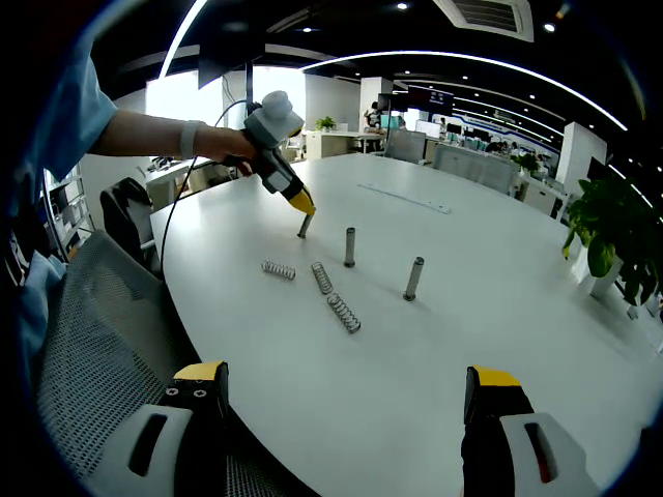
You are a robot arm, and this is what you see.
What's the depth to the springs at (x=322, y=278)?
The depth is 28.4 centimeters.
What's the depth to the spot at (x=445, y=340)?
The depth is 21.6 centimeters.
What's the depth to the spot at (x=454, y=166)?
The depth is 96.7 centimeters.
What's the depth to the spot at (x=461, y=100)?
The depth is 403.8 centimeters.
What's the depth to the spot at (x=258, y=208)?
The depth is 49.4 centimeters.
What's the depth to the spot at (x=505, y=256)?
The depth is 35.7 centimeters.
